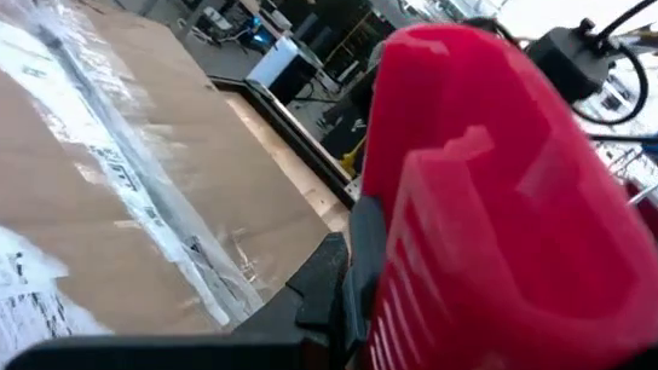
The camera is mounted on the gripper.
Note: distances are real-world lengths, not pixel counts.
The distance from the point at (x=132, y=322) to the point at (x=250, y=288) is 4.9 inches.
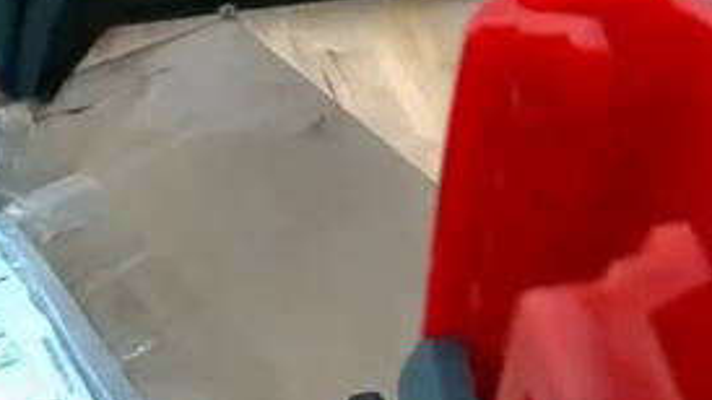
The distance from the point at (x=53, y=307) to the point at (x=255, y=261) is 3.8 inches.
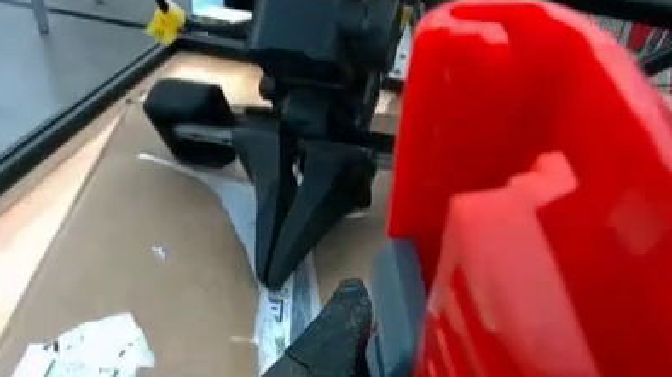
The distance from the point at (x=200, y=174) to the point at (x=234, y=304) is 4.0 inches.
